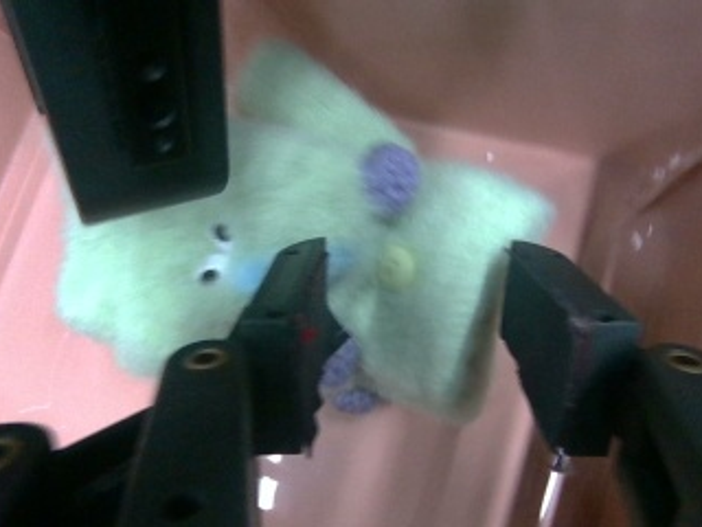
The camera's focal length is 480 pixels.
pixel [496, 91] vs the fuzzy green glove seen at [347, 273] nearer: the fuzzy green glove seen at [347, 273]
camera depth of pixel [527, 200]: 4.2 inches
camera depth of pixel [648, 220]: 5.4 inches
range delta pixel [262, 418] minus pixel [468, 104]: -2.9 inches
